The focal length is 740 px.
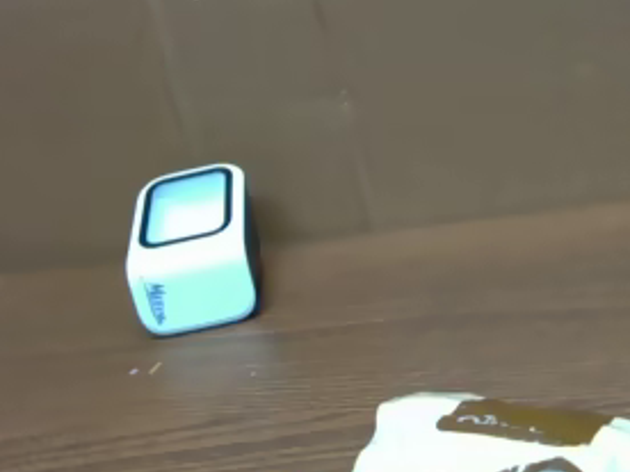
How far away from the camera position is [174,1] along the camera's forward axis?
616 mm

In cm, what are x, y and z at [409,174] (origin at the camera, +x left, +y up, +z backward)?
(-8.1, 5.2, -62.3)

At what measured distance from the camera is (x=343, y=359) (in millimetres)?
476

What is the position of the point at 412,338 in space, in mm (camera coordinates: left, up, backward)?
(-64, -67, -479)

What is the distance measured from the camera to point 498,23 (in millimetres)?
550

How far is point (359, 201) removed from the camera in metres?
0.649

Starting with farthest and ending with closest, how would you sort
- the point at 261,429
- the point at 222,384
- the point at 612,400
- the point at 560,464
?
the point at 222,384, the point at 261,429, the point at 612,400, the point at 560,464

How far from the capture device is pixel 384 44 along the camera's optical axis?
582 mm

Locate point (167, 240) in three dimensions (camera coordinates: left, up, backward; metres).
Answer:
(0.107, -0.004, -0.560)

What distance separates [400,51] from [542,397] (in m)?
0.306

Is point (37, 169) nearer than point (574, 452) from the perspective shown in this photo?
No

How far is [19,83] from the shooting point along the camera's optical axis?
27.41 inches

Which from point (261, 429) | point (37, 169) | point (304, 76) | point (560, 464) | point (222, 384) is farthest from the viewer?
point (37, 169)

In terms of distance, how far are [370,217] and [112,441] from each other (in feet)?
0.970

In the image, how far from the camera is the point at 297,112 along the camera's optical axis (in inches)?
24.73

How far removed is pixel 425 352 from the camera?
46.1 cm

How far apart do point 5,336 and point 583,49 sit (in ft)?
1.701

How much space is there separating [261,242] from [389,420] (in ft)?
1.124

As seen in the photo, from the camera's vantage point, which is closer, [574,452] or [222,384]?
[574,452]

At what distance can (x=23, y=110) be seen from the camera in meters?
0.708

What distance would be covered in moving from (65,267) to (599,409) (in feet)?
1.842

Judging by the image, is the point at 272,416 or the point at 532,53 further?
the point at 532,53

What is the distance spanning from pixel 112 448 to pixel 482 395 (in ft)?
0.728
